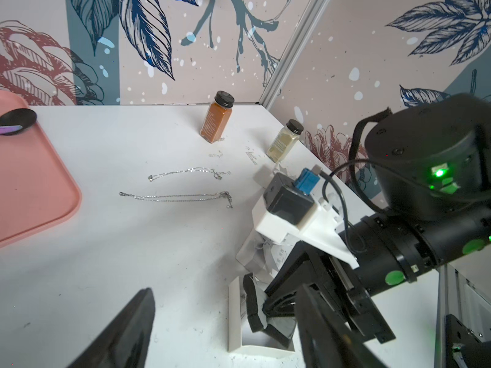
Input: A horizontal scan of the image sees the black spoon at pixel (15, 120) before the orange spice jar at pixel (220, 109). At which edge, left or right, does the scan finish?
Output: right
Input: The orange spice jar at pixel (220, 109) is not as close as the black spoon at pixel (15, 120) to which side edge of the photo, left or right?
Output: left
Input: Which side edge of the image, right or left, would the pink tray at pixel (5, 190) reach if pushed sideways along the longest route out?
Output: right
